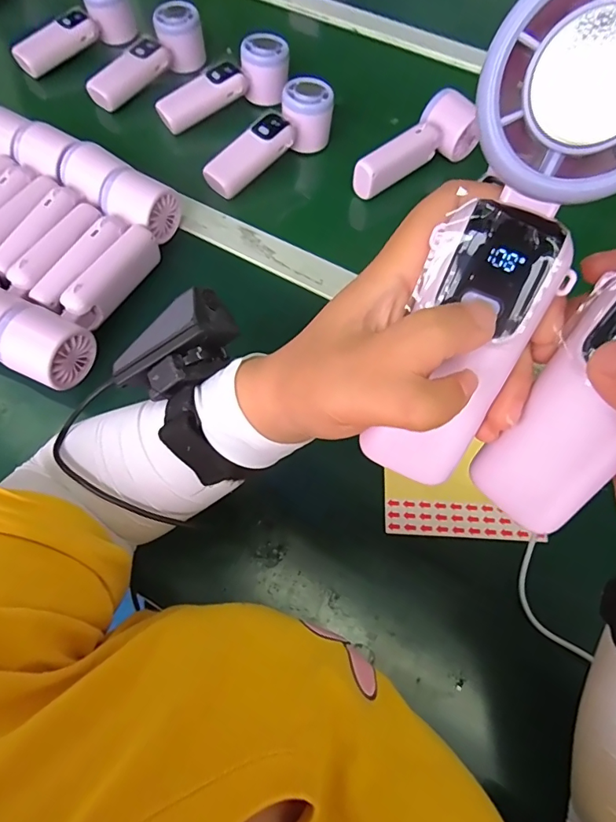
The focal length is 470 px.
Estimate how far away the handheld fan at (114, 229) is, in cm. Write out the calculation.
Endpoints: (131, 167), (51, 310)
Real span: about 15.0 cm
Span in pixels = sqrt((131 - 51)^2 + (310 - 167)^2) = 164 px
Depth = focal length * real span / span in pixels = 470 * 15.0 / 164 = 43.0 cm
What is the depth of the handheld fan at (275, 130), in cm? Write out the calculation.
Endpoints: (332, 89), (223, 198)
Real span: about 16.6 cm
Span in pixels = sqrt((332 - 223)^2 + (198 - 89)^2) = 154 px
Depth = focal length * real span / span in pixels = 470 * 16.6 / 154 = 50.7 cm
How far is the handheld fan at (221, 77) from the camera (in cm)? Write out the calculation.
Endpoints: (169, 131), (288, 45)
Real span: about 17.3 cm
Span in pixels = sqrt((288 - 169)^2 + (131 - 45)^2) = 147 px
Depth = focal length * real span / span in pixels = 470 * 17.3 / 147 = 55.3 cm
